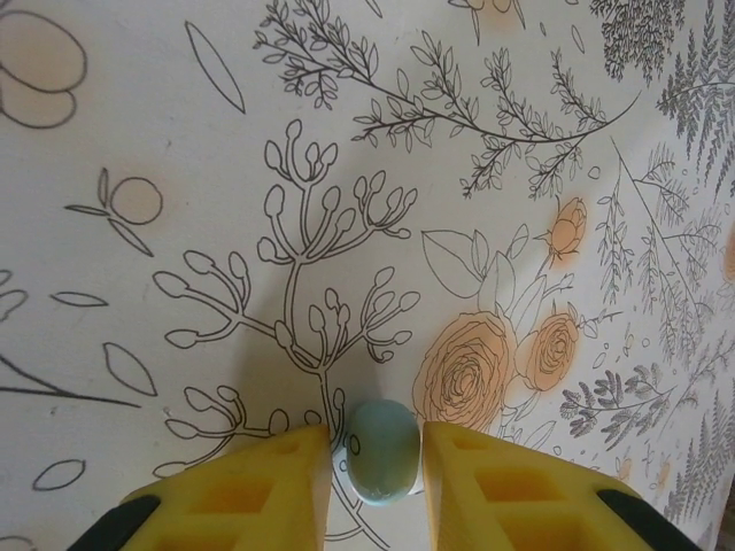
the spot at pixel (455, 330) camera distance (centimeters): 11
the spot at pixel (358, 122) camera distance (centimeters): 8
the spot at pixel (717, 437) camera distance (centimeters): 29
the spot at pixel (384, 199) camera distance (centimeters): 9
the spot at pixel (559, 380) camera distance (centimeters): 15
the spot at pixel (564, 474) camera distance (centimeters): 7
the spot at pixel (156, 403) camera range (centimeters): 7
Euclidean the spot at pixel (559, 380)–the spot at pixel (156, 403) (centimeters): 13
